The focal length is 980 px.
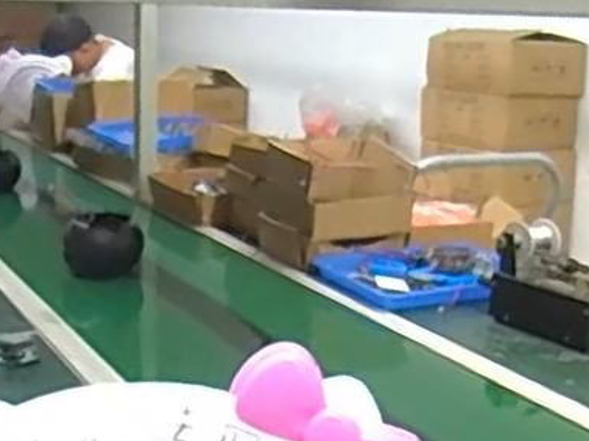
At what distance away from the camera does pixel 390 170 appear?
166.0 centimetres

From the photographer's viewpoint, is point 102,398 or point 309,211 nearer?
point 102,398

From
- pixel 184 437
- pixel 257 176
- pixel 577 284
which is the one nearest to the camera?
pixel 184 437

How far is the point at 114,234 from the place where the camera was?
1.630 m

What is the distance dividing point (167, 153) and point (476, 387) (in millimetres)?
1126

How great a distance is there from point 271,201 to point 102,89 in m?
1.113

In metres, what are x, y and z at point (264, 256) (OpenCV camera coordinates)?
(-0.055, 0.066, 1.802)

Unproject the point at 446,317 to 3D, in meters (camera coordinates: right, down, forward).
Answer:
(0.225, 0.143, 1.439)

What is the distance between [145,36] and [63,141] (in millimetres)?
741

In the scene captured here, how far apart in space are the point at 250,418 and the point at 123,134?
2.151 m

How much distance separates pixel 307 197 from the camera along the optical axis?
63.70 inches

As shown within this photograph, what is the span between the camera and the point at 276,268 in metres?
1.728

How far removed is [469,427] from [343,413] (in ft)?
3.439

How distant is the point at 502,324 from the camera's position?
1419 millimetres

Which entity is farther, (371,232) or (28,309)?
(371,232)

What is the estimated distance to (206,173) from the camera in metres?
2.267

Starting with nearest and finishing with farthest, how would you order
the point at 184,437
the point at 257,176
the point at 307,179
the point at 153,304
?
the point at 184,437
the point at 307,179
the point at 257,176
the point at 153,304

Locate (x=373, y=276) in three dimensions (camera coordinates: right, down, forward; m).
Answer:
(0.131, 0.093, 1.617)

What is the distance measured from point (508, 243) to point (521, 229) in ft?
0.145

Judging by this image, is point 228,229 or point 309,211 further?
point 228,229

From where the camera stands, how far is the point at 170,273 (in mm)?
2377

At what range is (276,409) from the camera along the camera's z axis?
47.8cm

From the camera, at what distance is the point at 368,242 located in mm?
1696
